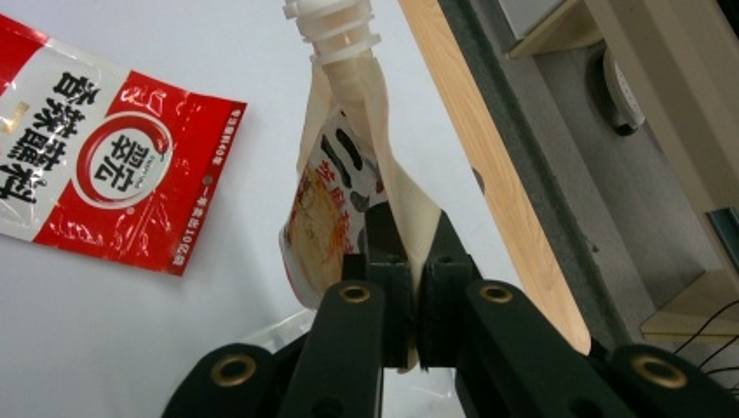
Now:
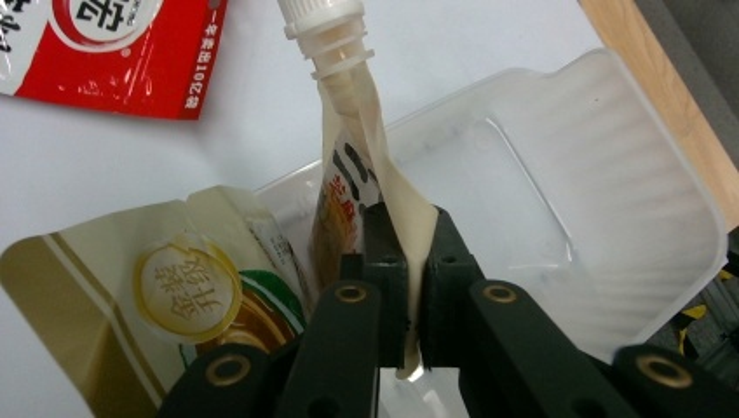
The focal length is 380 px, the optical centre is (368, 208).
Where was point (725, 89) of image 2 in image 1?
[611, 211]
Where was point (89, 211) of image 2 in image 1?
[75, 341]
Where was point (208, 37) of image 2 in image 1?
[198, 207]
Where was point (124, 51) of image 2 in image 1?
[129, 209]
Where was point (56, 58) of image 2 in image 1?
[72, 210]
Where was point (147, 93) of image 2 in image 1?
[143, 248]
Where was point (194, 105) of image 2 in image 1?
[180, 262]
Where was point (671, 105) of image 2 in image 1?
[541, 265]
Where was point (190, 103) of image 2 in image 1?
[177, 261]
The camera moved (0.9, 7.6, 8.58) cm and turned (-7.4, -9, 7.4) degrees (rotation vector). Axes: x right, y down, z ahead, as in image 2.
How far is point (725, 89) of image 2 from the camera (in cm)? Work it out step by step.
Match in image 1: (611, 211)
Lens distortion: small
With the camera's turn undone = (611, 211) rotated by (7.4, 9, -7.4) degrees = (704, 119)
Shift in y = 119 - 89 = 30 px
Pixels from centre = 119 - 208 = -89 px
Depth = (focal length * move down - pixels from centre * move ahead) / shift = (380 * 7.6 - (-89) * 8.58) / 30 = (2888 - (-763.62)) / 30 = 3651.62 / 30 = 121.7 cm
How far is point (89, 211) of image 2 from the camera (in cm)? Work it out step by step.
Match in image 1: (75, 341)
Lens distortion: small
With the camera's turn undone = (75, 341) rotated by (7.4, 9, -7.4) degrees = (183, 306)
Shift in y = 306 - 211 = 95 px
Pixels from centre = 306 - 208 = 98 px
Depth = (focal length * move down - pixels from centre * move ahead) / shift = (380 * 7.6 - 98 * 8.58) / 95 = (2888 - 840.84) / 95 = 2047.16 / 95 = 21.5 cm
